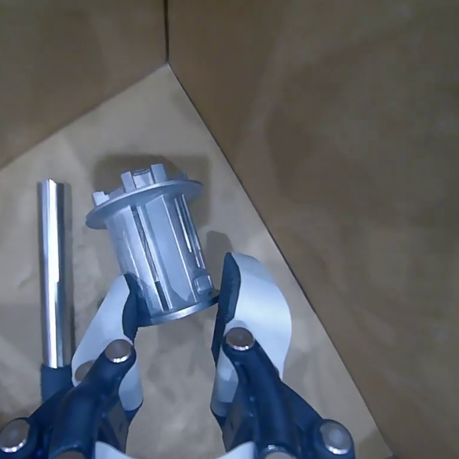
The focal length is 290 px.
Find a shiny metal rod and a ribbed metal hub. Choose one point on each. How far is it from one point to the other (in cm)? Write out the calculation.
Shiny metal rod: at (56, 271), depth ≈ 16.3 cm
Ribbed metal hub: at (150, 240), depth ≈ 11.5 cm
Difference across the image ≈ 6.2 cm
Depth difference = 16.3 − 11.5 = 4.8 cm
Straight-line distance = √(difference across the image² + depth difference²) = √(6.2² + 4.8²) = 7.8 cm
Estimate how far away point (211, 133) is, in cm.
17.2
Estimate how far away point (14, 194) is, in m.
0.17
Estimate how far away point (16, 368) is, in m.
0.18
